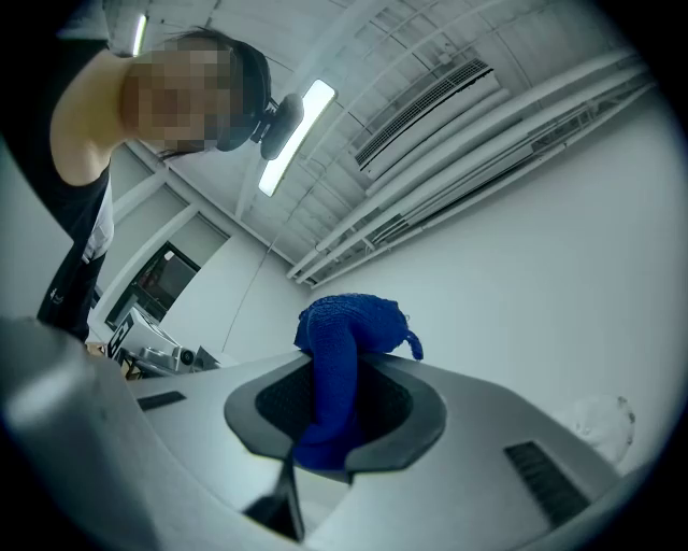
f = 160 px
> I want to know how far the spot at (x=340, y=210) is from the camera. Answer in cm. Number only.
184.9
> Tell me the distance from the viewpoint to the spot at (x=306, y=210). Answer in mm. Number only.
1958
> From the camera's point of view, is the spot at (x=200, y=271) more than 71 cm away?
yes
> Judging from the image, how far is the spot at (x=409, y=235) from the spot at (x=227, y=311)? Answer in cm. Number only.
225.8
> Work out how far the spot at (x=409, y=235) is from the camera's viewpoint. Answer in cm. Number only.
136.8
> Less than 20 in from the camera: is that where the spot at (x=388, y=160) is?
no
